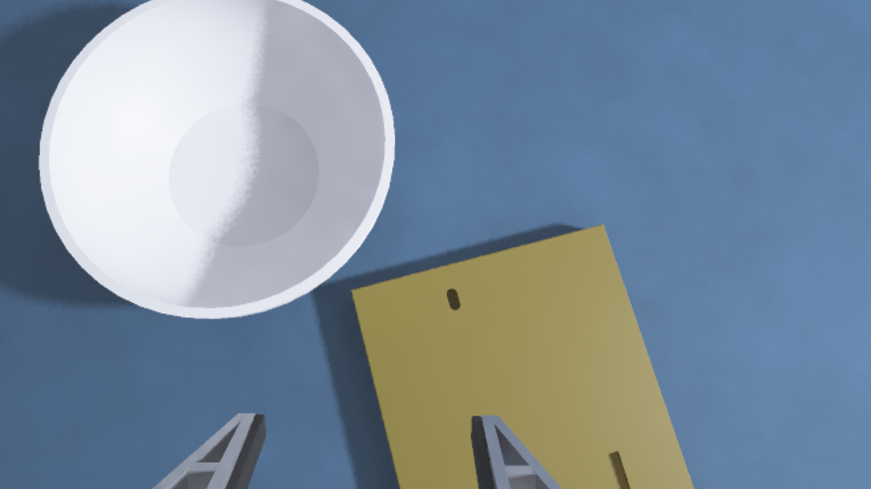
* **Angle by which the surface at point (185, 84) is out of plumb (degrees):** 51 degrees
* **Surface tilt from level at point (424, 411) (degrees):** 0 degrees
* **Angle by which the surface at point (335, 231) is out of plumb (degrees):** 44 degrees
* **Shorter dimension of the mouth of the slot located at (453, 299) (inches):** 0.2 in
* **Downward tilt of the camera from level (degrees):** 79 degrees
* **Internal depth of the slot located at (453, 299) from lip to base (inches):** 0.3 in
